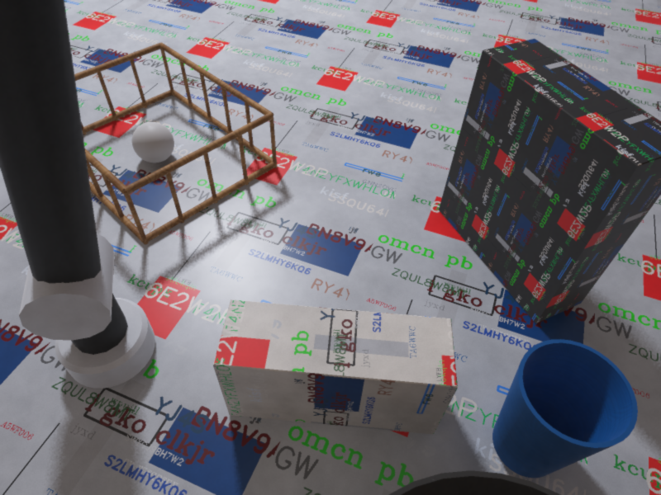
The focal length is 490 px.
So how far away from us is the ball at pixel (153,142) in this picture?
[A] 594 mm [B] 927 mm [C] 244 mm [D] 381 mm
A
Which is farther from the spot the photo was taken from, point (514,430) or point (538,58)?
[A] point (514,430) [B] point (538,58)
B
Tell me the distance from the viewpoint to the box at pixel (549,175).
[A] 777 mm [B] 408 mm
B
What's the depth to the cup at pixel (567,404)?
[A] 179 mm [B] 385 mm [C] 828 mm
B
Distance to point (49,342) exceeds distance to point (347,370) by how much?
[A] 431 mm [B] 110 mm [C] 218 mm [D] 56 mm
B
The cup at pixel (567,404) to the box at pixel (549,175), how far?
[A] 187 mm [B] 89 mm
A
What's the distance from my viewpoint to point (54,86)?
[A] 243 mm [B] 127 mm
A
